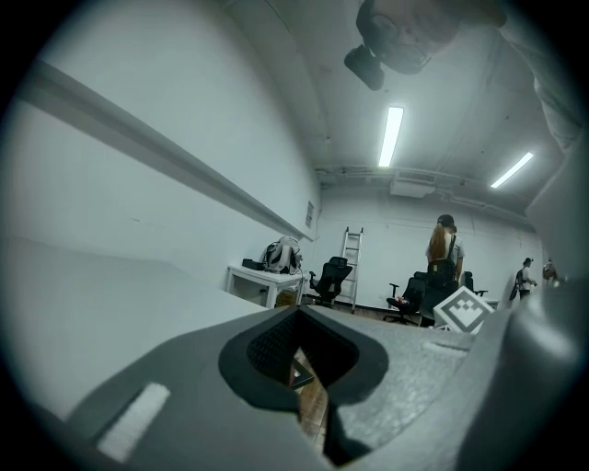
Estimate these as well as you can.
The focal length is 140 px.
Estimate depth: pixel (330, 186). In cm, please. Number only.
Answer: 357
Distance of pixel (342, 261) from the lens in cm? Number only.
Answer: 209
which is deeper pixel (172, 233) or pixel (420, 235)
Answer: pixel (420, 235)
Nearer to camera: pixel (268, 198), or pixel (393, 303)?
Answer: pixel (268, 198)
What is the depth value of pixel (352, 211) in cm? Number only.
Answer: 325
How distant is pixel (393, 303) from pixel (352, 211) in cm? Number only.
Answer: 221
